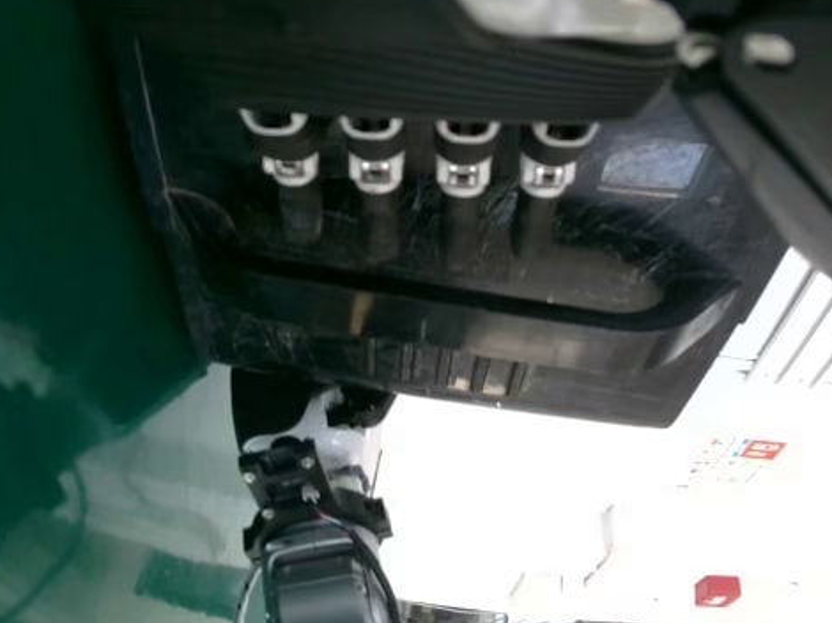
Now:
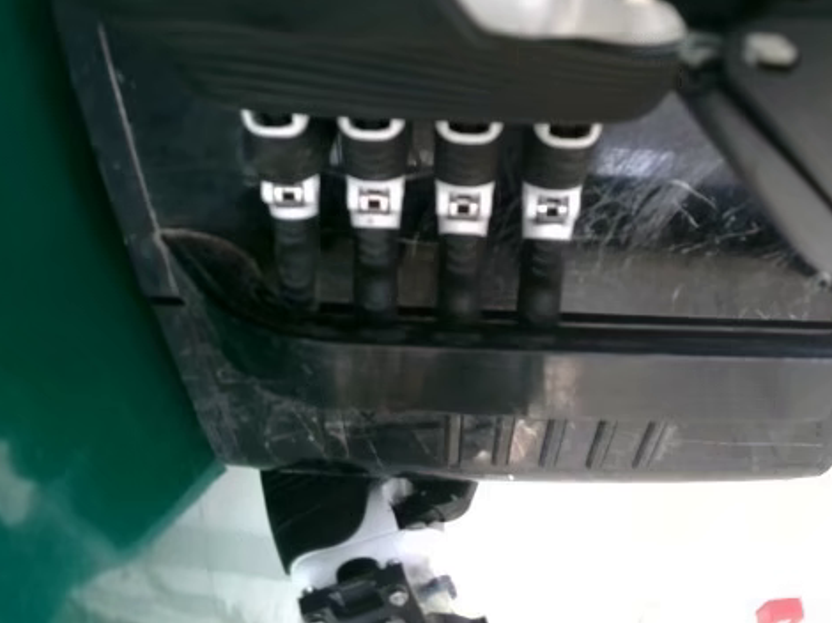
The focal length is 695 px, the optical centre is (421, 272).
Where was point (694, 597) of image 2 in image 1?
[637, 564]
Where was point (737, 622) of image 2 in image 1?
[677, 593]
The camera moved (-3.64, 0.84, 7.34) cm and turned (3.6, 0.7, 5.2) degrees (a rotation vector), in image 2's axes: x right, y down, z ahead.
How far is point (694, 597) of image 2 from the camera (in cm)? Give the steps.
In image 1: (637, 564)
Lens distortion: too large to triangulate
Estimated depth: about 101.4 cm
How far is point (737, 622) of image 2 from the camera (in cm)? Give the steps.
In image 1: (677, 593)
Lens distortion: too large to triangulate
Estimated depth: about 104.1 cm
